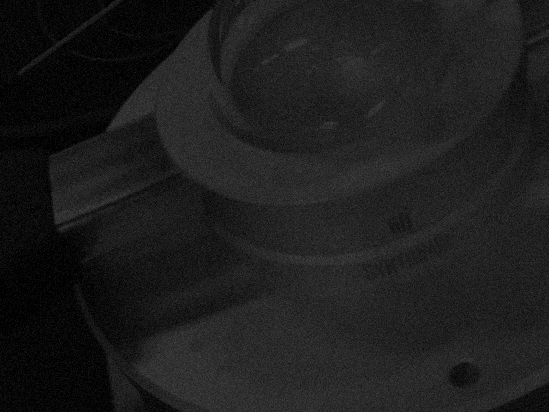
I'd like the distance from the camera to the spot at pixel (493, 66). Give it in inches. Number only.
8.0
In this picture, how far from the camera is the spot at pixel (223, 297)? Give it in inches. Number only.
9.1
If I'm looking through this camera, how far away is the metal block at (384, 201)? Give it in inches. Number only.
8.0
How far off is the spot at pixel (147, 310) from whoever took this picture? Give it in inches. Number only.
9.3
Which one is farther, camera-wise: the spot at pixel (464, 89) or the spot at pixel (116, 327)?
spot at pixel (116, 327)
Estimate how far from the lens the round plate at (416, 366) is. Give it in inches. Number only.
8.1
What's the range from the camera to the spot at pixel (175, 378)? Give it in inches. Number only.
8.7
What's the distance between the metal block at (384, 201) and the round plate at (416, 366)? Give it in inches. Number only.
1.4
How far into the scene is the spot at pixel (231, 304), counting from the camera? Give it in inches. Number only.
9.1
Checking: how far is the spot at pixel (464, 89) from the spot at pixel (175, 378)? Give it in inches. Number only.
3.5
